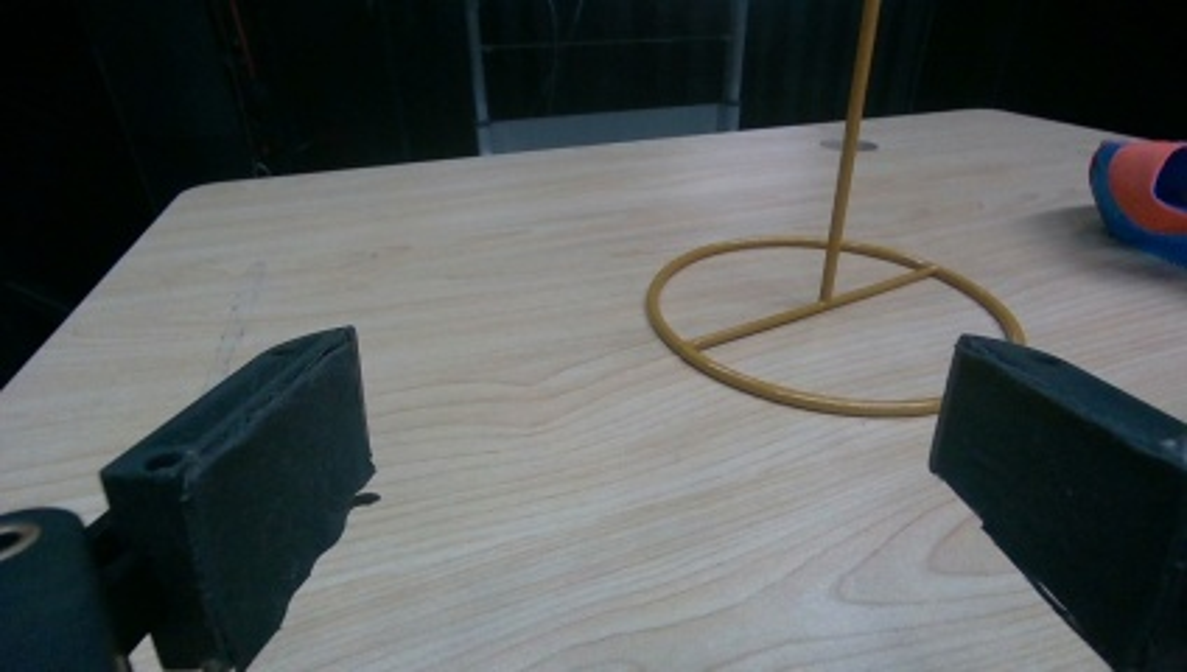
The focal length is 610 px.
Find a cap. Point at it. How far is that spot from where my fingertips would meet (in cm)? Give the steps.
Where the fingertips would meet: pixel (645, 377), depth: about 11.4 cm
Cap: pixel (1140, 197), depth: about 30.5 cm
Forward = object depth - fingertip depth = 30.5 - 11.4 = 19.1 cm
Right of the fingertips: about 26.7 cm
Down from the fingertips: about -7.8 cm
Total distance = sqrt(forward^2 + right^2 + down^2) = sqrt(19.1^2 + 26.7^2 + (-7.8)^2) = 33.7 cm
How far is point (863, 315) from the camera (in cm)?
27.6
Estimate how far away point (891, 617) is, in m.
0.147
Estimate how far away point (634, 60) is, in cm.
177.8
